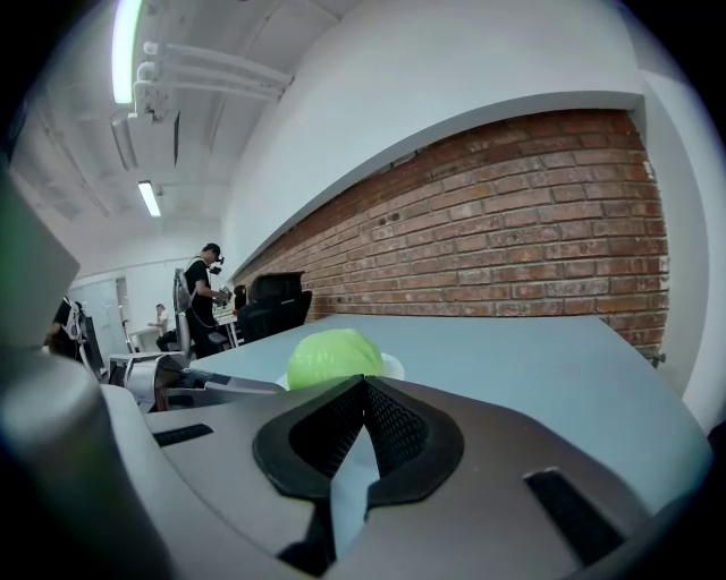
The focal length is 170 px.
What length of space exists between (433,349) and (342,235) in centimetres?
74.4

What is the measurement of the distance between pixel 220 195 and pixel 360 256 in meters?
3.787

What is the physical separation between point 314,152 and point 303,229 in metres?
0.529

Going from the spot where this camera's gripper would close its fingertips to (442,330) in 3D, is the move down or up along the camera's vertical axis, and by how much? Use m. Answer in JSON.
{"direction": "down", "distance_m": 0.070}

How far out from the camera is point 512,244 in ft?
1.407

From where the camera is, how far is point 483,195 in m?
0.454

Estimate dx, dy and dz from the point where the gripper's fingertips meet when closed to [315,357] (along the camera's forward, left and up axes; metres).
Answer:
(0.021, 0.031, 0.000)

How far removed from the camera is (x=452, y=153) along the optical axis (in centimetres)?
48.1

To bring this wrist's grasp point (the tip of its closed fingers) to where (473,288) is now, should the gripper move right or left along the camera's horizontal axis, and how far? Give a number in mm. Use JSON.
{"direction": "right", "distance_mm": 384}

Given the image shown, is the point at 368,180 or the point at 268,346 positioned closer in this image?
the point at 268,346

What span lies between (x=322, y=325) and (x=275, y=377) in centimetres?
43.9

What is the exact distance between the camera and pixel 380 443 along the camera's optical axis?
0.268 feet

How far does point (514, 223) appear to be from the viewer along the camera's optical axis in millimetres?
412

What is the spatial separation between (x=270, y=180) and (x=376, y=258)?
1173mm

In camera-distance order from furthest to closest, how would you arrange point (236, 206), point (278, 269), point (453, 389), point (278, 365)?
point (236, 206)
point (278, 269)
point (278, 365)
point (453, 389)

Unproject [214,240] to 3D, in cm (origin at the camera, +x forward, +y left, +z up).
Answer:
(327.9, 361.6, 121.5)

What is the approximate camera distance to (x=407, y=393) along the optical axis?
0.082m

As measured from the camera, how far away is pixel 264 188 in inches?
48.90

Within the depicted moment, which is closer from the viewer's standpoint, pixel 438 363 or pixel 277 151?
pixel 438 363

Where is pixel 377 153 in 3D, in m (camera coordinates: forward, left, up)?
(0.535, -0.047, 0.512)

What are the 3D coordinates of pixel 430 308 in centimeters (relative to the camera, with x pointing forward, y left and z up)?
(65.1, -26.2, -7.1)

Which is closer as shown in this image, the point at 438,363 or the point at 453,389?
the point at 453,389

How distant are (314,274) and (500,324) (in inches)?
41.51

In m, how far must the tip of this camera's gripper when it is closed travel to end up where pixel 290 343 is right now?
0.577

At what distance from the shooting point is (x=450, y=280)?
583mm

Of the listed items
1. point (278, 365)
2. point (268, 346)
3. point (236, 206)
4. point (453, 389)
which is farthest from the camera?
point (236, 206)

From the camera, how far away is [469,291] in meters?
0.546
